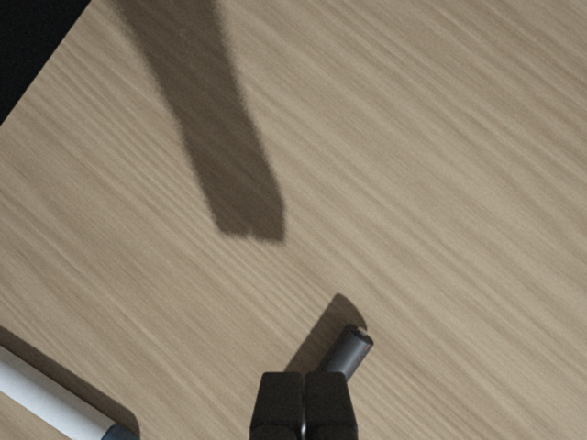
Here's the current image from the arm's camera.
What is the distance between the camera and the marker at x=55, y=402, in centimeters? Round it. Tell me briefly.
16 cm from the camera.

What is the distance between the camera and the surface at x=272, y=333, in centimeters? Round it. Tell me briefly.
16 cm from the camera.

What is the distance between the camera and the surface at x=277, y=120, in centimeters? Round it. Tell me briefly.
15 cm from the camera.

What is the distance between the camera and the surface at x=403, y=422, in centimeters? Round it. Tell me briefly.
15 cm from the camera.

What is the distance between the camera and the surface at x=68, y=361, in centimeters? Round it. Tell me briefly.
17 cm from the camera.

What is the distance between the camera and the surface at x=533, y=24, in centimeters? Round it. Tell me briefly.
14 cm from the camera.

